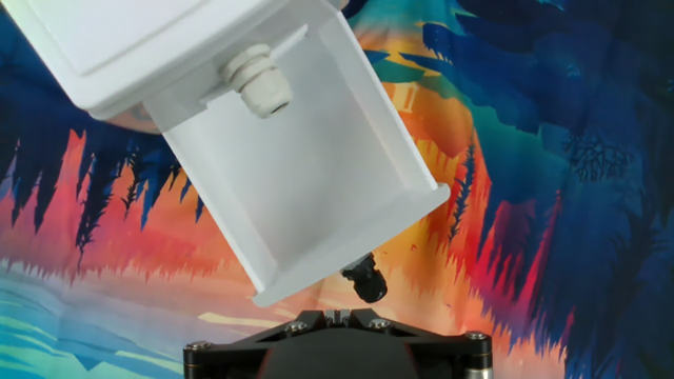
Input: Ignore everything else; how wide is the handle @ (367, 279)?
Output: about 0.024m
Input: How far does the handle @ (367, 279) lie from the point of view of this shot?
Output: about 0.367m
